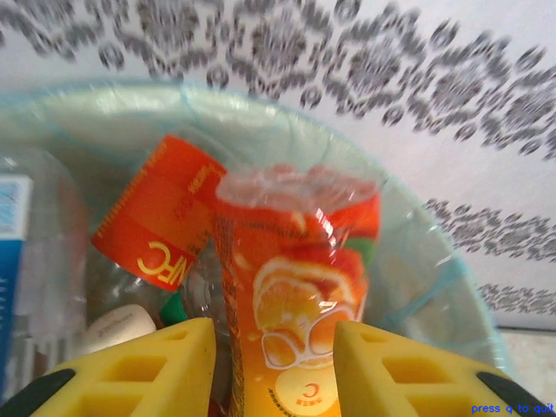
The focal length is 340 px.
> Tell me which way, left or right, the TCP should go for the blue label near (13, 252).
left
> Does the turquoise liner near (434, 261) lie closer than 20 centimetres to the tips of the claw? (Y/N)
Y
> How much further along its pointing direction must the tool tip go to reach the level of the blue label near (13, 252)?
3.5 centimetres
